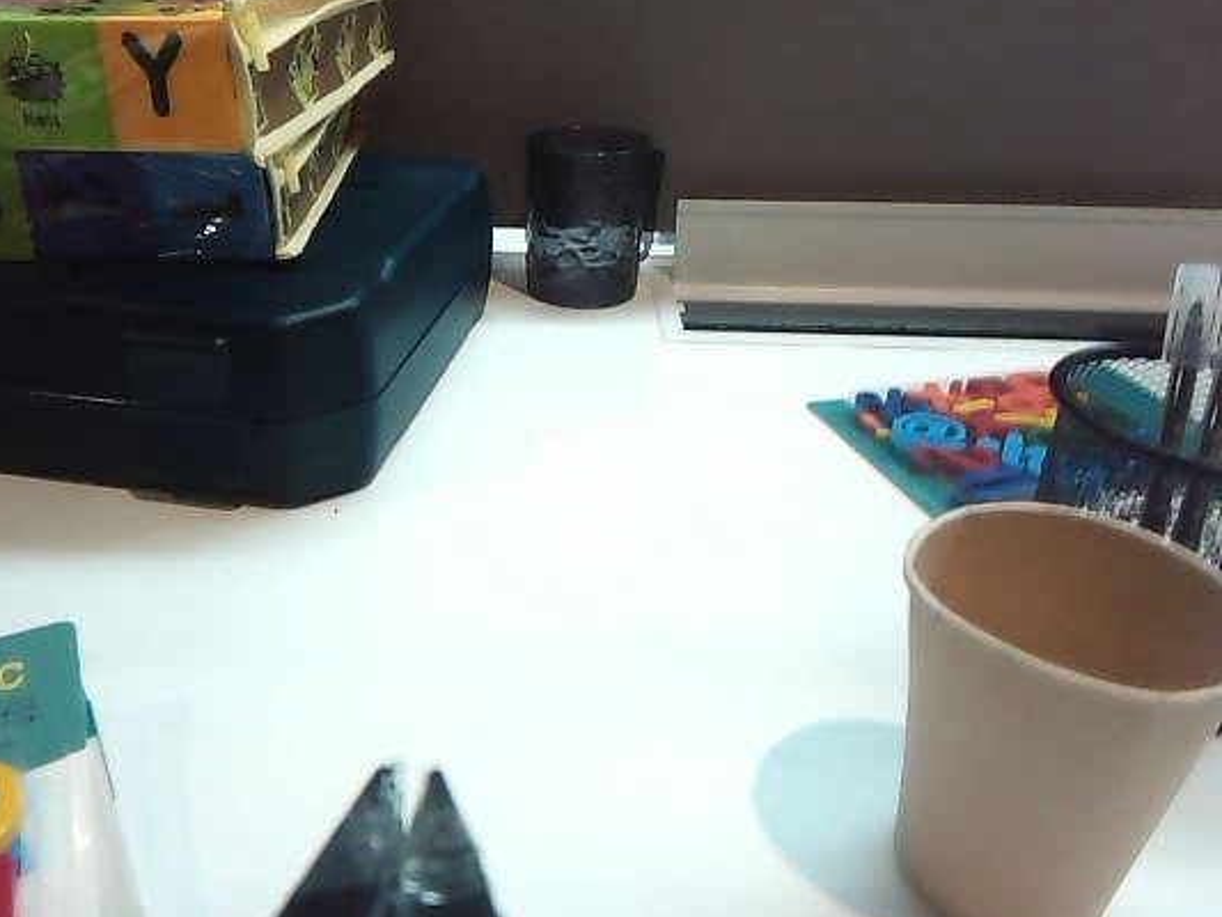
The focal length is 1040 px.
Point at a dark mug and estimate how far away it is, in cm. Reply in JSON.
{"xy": [592, 175], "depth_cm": 62.6}
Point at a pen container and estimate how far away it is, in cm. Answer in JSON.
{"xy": [1108, 461], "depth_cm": 31.3}
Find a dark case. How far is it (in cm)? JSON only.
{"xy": [200, 381], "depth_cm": 41.9}
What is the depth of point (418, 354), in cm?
50.2
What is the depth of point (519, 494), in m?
0.457
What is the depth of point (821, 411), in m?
0.527
